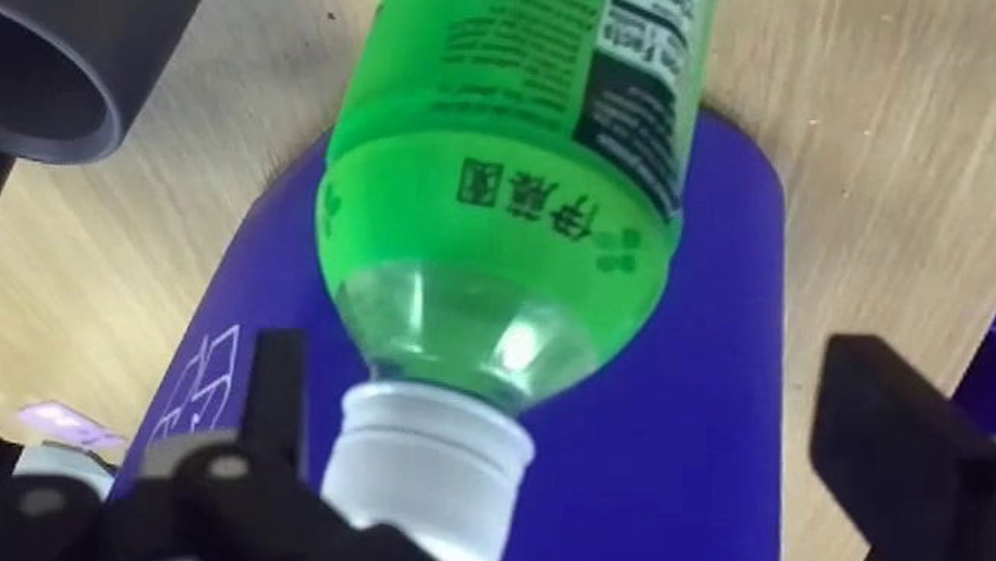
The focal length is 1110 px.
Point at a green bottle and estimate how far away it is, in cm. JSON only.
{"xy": [510, 139], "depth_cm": 17.9}
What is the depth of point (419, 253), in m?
0.179
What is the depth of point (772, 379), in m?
0.341
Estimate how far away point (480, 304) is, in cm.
17.6
